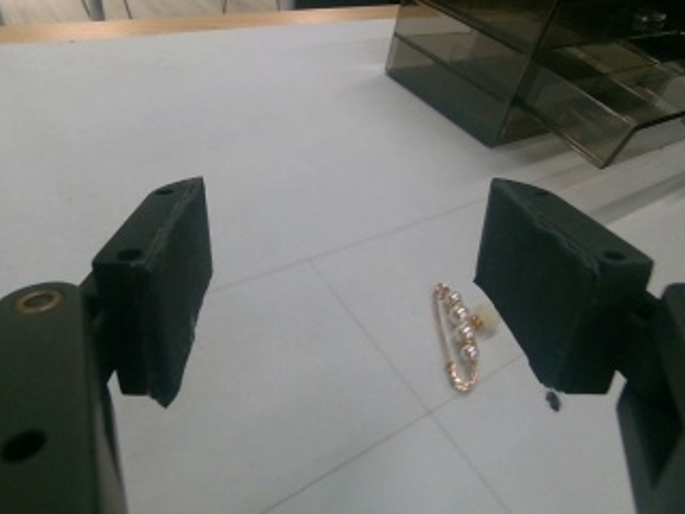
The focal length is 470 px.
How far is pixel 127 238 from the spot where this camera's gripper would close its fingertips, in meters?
0.046

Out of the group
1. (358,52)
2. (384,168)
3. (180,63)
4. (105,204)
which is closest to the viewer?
(105,204)

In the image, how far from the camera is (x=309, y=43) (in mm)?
445

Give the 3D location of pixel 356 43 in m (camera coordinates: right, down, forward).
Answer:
(0.013, -0.213, 0.464)

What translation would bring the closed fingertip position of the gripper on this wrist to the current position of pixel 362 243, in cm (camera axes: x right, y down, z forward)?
(1.2, -0.3, 14.1)

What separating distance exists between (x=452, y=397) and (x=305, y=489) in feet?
0.233

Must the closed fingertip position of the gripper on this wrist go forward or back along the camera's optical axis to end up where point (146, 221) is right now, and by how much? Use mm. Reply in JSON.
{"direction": "back", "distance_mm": 19}

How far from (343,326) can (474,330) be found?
2.40 inches

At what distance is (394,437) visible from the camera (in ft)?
0.570

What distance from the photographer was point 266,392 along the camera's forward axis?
17.7 centimetres

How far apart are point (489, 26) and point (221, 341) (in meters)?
0.276

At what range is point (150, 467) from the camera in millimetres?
149

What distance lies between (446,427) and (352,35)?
420 mm

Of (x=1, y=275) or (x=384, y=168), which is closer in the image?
(x=1, y=275)

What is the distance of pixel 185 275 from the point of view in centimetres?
9.3

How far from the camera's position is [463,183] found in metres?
0.308

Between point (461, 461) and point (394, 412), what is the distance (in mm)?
29

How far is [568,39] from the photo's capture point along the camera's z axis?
0.312 meters

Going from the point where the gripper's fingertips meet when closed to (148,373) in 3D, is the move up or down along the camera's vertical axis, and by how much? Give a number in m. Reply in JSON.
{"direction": "down", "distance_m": 0.026}

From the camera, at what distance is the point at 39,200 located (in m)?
0.227

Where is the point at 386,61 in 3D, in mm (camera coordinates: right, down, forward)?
(41, -186, 443)

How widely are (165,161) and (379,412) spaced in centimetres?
18.9

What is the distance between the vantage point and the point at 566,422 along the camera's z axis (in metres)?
0.193

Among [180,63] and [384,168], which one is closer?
[384,168]

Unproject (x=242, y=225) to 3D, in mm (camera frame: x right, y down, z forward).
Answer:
(-53, -16, 242)

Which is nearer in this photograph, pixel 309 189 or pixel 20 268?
pixel 20 268

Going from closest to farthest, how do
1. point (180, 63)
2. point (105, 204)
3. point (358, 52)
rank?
point (105, 204)
point (180, 63)
point (358, 52)
